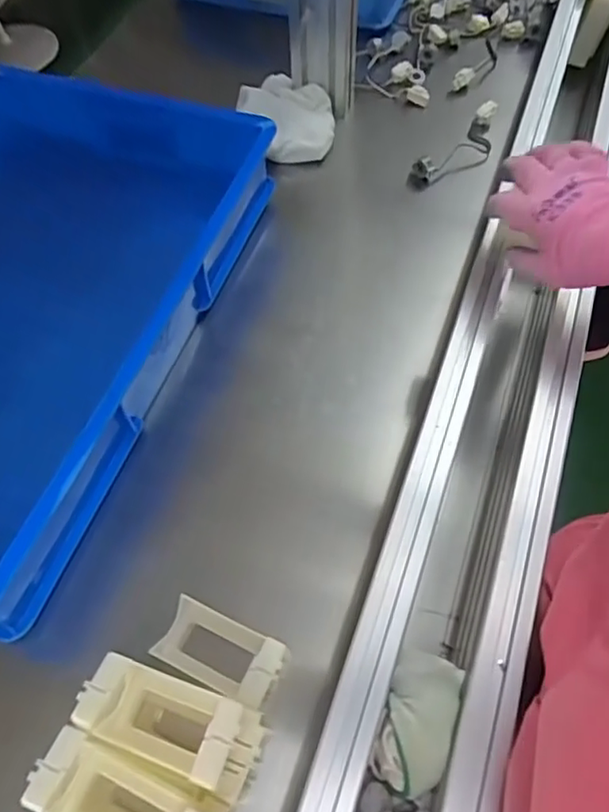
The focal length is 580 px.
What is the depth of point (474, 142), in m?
0.761
